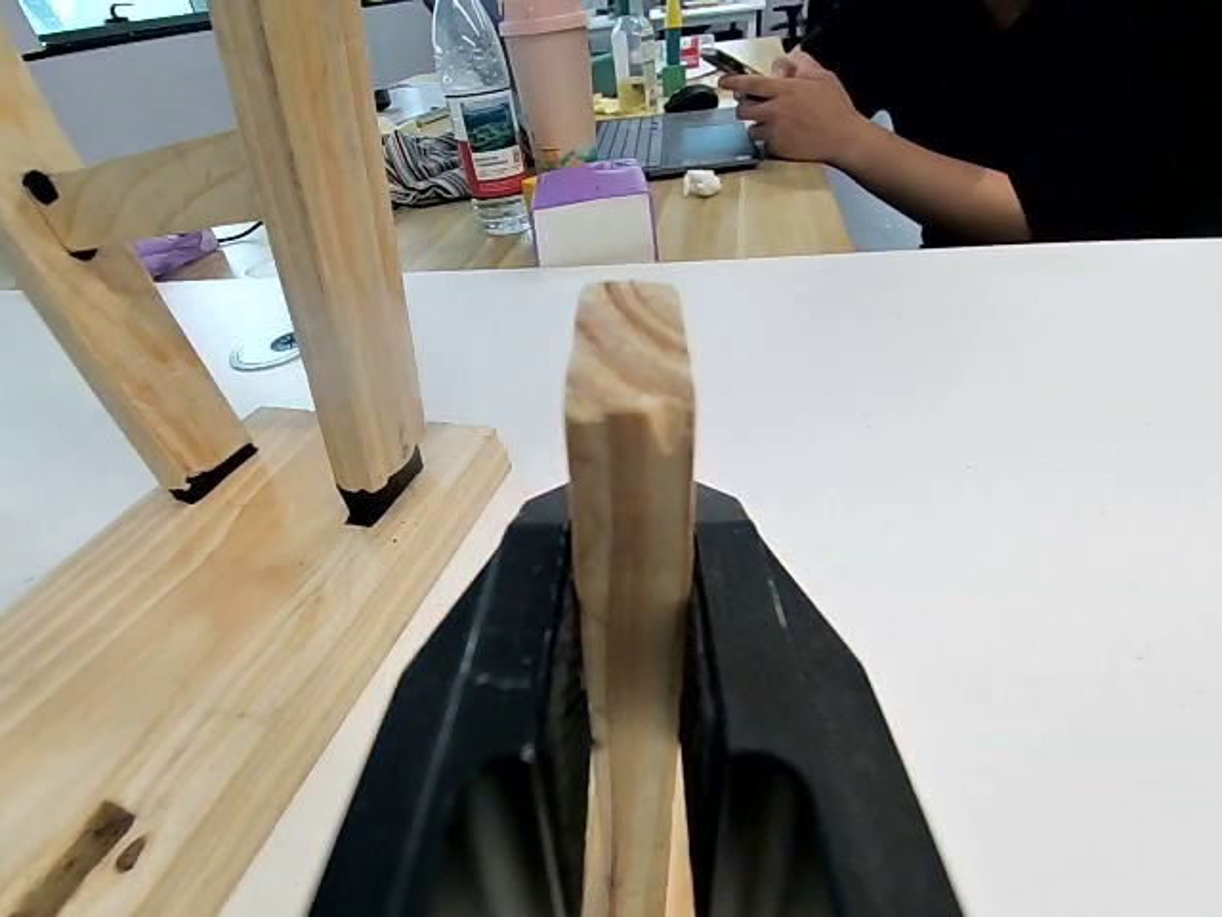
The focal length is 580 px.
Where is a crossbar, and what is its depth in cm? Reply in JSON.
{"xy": [631, 383], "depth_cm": 6.1}
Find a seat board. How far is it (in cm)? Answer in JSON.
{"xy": [231, 612], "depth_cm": 19.9}
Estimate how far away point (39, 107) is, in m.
0.196
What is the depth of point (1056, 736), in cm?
16.2
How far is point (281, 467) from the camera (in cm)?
25.6
